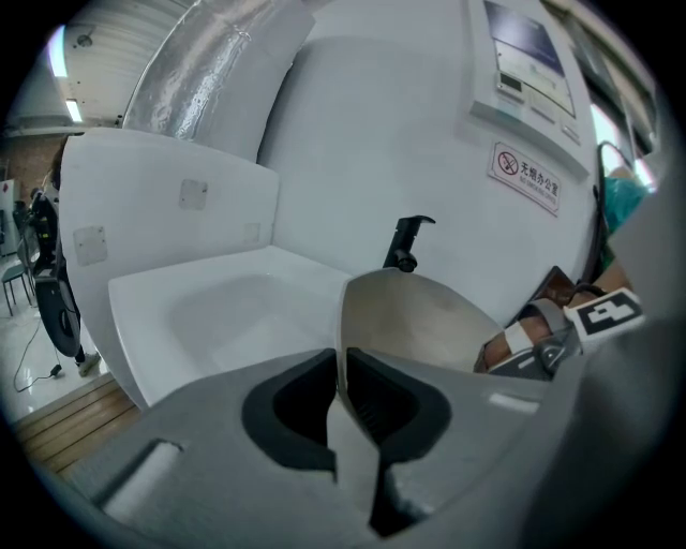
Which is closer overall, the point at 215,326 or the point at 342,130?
the point at 215,326

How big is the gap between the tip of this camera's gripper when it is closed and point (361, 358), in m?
0.023

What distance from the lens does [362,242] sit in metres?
0.415

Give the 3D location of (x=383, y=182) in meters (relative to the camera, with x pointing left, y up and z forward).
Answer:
(-0.106, 0.221, 0.369)

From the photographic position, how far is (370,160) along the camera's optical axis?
0.366 meters

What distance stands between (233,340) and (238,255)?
0.214m

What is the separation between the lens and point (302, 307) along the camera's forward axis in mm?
313

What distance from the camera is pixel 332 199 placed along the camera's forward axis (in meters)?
0.416

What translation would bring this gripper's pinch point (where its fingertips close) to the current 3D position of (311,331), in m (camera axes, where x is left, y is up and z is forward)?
(0.067, -0.069, 0.199)

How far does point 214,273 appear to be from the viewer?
0.835 feet

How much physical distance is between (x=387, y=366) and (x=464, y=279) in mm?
398

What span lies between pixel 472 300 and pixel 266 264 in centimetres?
52.8

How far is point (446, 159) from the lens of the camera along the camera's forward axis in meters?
0.309

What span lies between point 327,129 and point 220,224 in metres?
0.389

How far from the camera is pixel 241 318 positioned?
0.255 m

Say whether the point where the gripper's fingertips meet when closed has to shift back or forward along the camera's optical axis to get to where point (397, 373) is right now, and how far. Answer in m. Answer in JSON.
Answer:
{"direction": "back", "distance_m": 0.038}

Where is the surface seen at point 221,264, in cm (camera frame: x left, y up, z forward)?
(24.9, 1.4, 29.3)

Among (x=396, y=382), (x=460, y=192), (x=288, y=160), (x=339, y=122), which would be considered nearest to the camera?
(x=396, y=382)

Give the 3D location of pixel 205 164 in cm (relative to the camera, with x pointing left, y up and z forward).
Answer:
(27.5, 21.6, 23.5)

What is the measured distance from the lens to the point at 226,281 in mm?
250

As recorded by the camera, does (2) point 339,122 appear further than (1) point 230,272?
Yes

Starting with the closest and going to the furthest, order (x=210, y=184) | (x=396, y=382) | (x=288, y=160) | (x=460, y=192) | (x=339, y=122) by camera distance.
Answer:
(x=396, y=382), (x=210, y=184), (x=460, y=192), (x=339, y=122), (x=288, y=160)

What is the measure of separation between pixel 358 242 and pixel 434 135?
1.142 ft

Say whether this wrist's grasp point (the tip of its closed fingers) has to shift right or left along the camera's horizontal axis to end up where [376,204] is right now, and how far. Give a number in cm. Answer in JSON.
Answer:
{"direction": "right", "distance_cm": 8.2}

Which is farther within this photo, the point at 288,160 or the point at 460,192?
the point at 288,160

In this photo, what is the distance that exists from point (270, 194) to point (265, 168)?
0.076m

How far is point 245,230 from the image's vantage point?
0.394m
